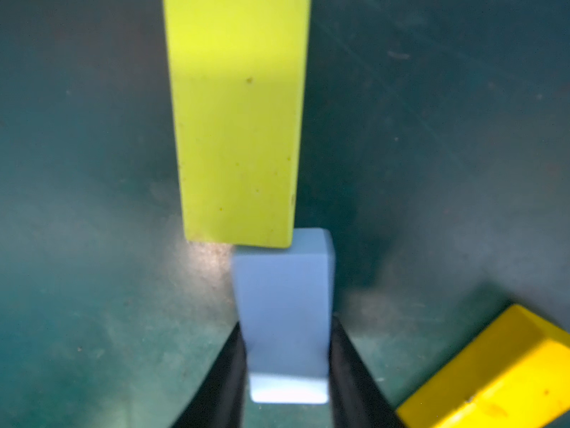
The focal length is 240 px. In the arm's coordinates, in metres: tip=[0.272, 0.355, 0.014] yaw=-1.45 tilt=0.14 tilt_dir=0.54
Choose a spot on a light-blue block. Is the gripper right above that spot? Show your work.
Light-blue block: at (281, 280)
Going straight down, the gripper lands at: (283, 342)
Error right in the picture ≈ 0.000 m
Error up in the picture ≈ 0.037 m
Picture right, in the arm's axes = (cos(yaw), sin(yaw)) = (cos(-1.45), sin(-1.45)) = (0.121, -0.993)
Picture up, in the arm's axes = (-sin(yaw), cos(yaw)) = (0.993, 0.121)
Move = error right × picture right + error up × picture up = 0.000 × (0.121, -0.993) + 0.037 × (0.993, 0.121) = (0.037, 0.004) m
Target = tip + move = (0.272, 0.355) + (0.037, 0.004) = (0.309, 0.359) m
Distance to move = √(0.037² + 0.004²) = 0.037 m
Lined up (within 0.02 m)? 0.037 ≥ 0.02, so no
